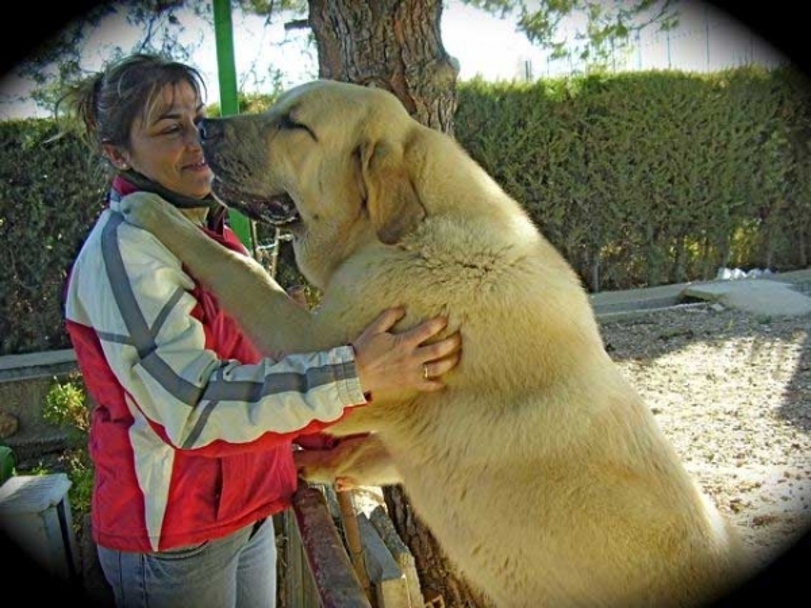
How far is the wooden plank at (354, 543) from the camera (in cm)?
272.3
